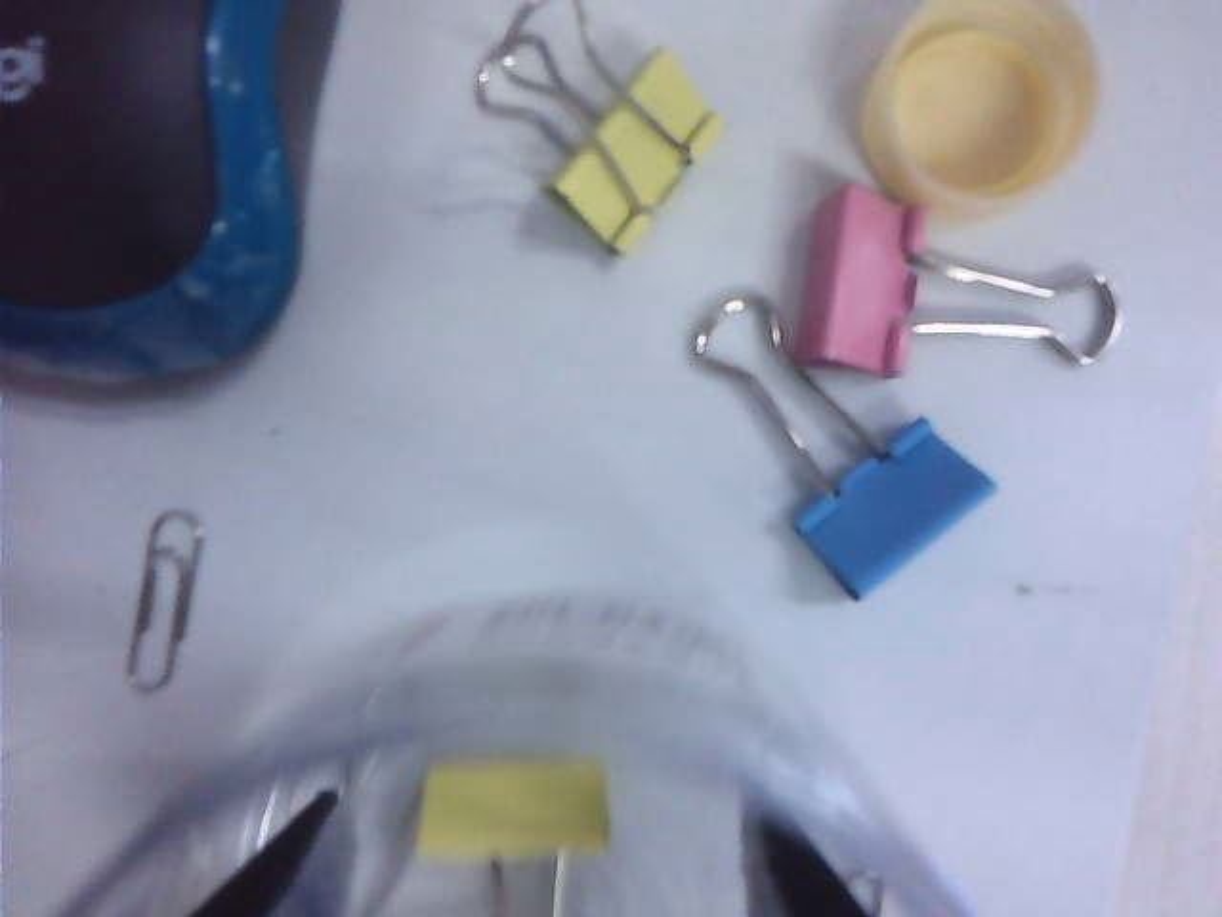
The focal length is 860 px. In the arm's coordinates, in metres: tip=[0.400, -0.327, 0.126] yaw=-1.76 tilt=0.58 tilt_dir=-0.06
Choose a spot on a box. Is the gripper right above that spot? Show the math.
Box: at (575, 660)
Spot straight below the gripper: (587, 723)
Gap right in the image: about -0.002 m
Gap up in the image: about 0.010 m
Image right, in the arm's axes = (cos(yaw), sin(yaw)) = (cos(-1.76), sin(-1.76)) = (-0.188, -0.982)
Image up, in the arm's axes = (-sin(yaw), cos(yaw)) = (0.982, -0.188)
Move = gap right * image right + gap up * image up = -0.002 * (-0.188, -0.982) + 0.010 * (0.982, -0.188) = (0.010, 0.000) m
Goal = tip + move = (0.400, -0.327) + (0.010, 0.000) = (0.410, -0.327) m
Distance to move = sqrt(0.010^2 + 0.000^2) = 0.010 m
Lined up (within 0.02 m)? 0.010 < 0.02, so yes
